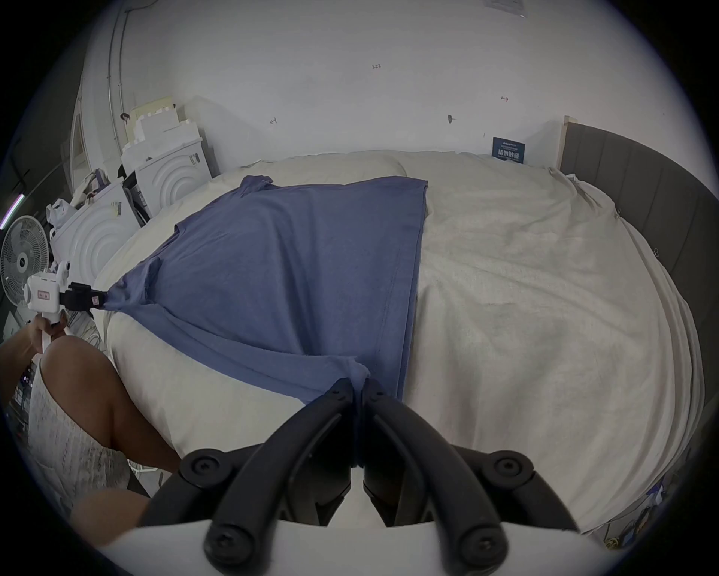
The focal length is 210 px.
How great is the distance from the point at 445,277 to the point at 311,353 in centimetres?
16.1

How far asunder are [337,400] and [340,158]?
0.889 m

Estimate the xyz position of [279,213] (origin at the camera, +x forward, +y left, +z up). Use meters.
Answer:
(0.352, 0.144, 0.134)

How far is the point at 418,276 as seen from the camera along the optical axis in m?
0.228

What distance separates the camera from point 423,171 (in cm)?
51.1

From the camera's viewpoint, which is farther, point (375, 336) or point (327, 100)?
point (327, 100)

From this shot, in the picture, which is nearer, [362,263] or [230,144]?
[362,263]

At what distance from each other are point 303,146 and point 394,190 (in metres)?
0.998

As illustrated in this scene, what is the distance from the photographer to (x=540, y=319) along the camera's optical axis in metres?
0.167

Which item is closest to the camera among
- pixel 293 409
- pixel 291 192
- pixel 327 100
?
pixel 293 409

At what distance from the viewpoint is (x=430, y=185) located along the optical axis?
42.3 cm

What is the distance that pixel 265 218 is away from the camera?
346 mm

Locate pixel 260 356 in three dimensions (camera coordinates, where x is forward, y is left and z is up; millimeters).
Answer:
(172, 89, -61)

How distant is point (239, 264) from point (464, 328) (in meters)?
0.294

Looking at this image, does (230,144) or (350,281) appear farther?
(230,144)

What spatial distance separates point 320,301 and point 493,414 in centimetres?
18.9

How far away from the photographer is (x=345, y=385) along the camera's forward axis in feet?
0.314

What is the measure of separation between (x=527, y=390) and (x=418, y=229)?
0.240m

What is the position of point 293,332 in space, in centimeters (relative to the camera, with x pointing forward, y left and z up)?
(18.8, 6.1, -4.1)

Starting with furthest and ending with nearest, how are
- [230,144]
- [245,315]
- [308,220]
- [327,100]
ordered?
[230,144]
[327,100]
[308,220]
[245,315]

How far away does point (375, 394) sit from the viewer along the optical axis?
86mm

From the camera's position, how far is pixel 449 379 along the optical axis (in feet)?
0.487

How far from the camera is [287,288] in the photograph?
0.224 m
